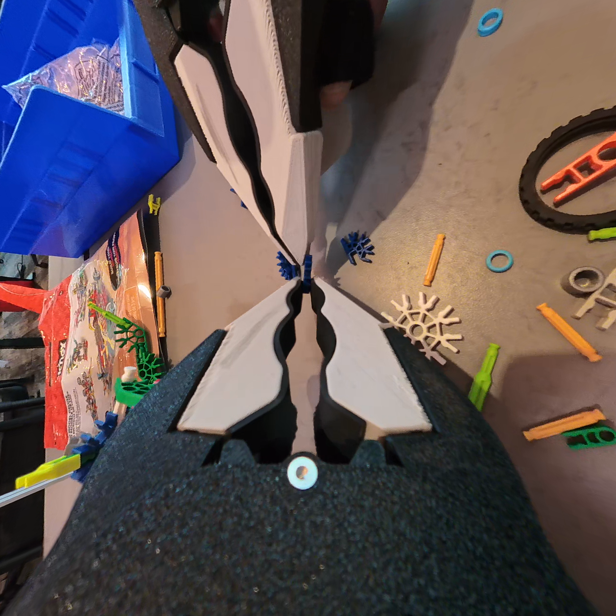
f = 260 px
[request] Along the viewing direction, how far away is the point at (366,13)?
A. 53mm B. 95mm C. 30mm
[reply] B
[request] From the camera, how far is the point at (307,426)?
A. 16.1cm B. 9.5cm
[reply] A
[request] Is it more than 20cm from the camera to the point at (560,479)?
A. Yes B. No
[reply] B
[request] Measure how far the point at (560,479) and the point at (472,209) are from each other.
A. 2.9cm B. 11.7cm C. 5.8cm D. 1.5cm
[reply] B
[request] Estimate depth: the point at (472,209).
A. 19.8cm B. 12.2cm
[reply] B
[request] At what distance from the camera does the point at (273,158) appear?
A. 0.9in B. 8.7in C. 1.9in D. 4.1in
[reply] D
